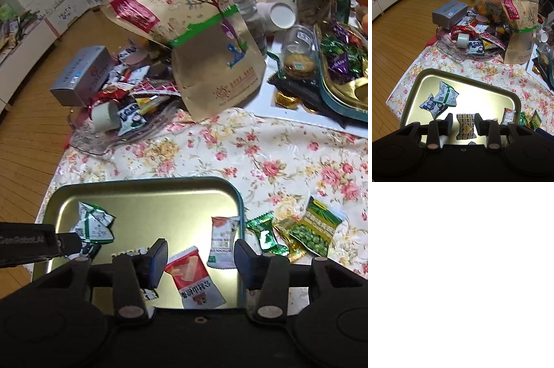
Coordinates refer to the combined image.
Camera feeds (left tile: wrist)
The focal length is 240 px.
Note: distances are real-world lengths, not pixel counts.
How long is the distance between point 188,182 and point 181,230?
0.06m

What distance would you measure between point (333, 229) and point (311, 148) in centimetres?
11.8

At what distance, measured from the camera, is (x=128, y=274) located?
77 mm

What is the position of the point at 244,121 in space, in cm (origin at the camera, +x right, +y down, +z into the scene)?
(8.3, -8.8, 31.6)

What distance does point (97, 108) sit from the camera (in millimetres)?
367

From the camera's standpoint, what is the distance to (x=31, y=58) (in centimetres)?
141.6

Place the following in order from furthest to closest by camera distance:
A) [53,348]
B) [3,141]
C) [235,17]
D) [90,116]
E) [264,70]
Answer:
[3,141], [90,116], [264,70], [235,17], [53,348]

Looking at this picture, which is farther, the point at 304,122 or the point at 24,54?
the point at 24,54

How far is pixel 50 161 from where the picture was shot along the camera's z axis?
933 millimetres

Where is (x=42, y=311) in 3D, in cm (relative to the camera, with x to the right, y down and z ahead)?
(-4.0, 3.5, 5.0)

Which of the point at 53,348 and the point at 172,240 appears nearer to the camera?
the point at 53,348

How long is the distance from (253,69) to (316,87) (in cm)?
10.0

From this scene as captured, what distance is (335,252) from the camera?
0.752 feet

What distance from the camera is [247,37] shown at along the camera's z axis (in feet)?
1.02

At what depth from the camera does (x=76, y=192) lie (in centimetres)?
37.1

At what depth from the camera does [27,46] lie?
1339 millimetres

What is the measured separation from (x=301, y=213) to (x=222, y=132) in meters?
0.15

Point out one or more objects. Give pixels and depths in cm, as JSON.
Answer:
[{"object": "gold tray", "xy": [145, 196], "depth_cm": 33.6}]
